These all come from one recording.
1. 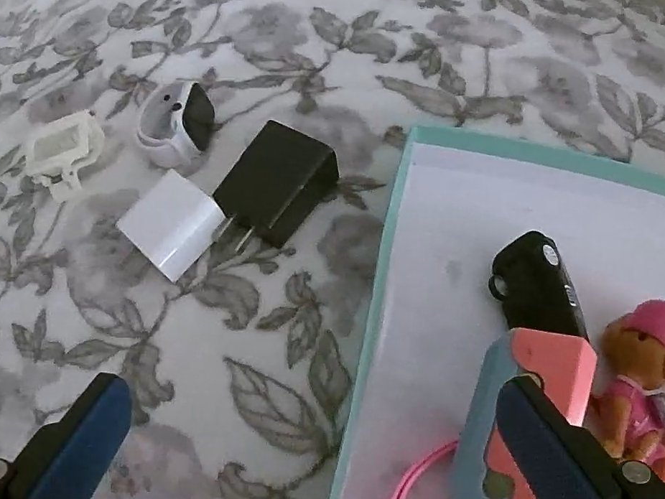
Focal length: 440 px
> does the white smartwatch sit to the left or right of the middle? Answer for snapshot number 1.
left
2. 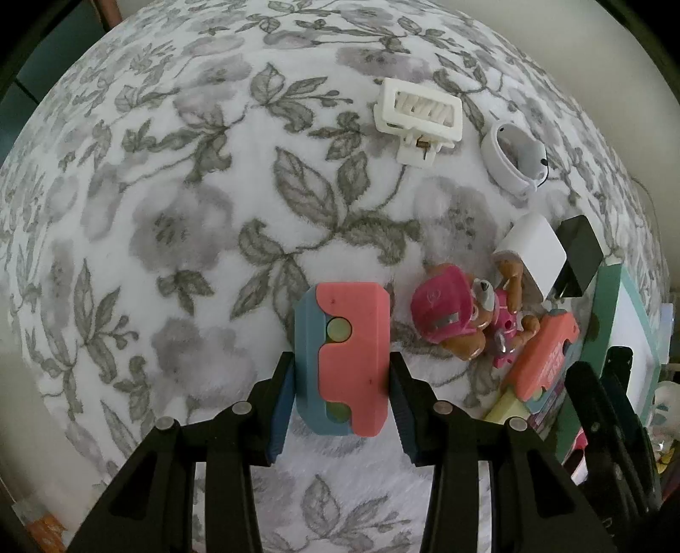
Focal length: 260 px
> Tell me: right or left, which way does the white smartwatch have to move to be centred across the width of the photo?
left
